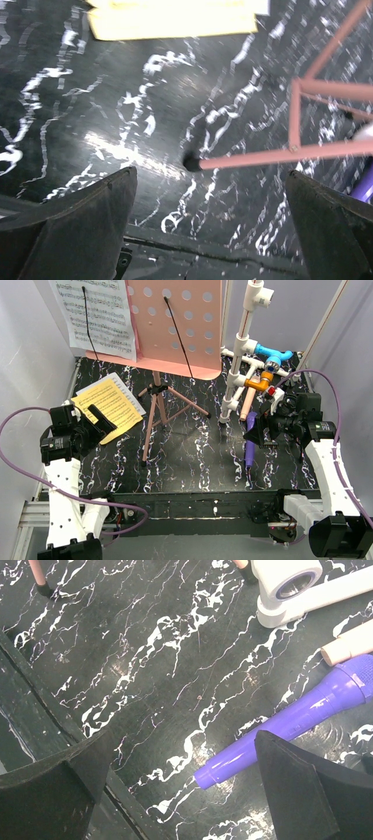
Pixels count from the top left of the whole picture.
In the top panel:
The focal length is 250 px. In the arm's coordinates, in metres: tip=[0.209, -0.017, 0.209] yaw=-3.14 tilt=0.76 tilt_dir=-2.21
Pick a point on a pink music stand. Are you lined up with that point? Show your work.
Pink music stand: pixel (321, 153)
Going straight down, the gripper lands at: (133, 117)
Gap right in the picture ≈ 0.146 m
Gap up in the picture ≈ -0.022 m
Picture right, in the arm's axes = (cos(yaw), sin(yaw)) = (cos(-3.14), sin(-3.14)) = (-1.000, -0.002)
Picture up, in the arm's axes = (-sin(yaw), cos(yaw)) = (0.002, -1.000)
Move = gap right * picture right + gap up * picture up = 0.146 * (-1.000, -0.002) + (-0.022) * (0.002, -1.000) = (-0.146, 0.022) m
New position = tip + move = (0.209, -0.017) + (-0.146, 0.022) = (0.063, 0.005) m
Distance to move = sqrt((-0.146)^2 + 0.022^2) = 0.148 m
Lined up (within 0.02 m)? 0.148 >= 0.02, so no
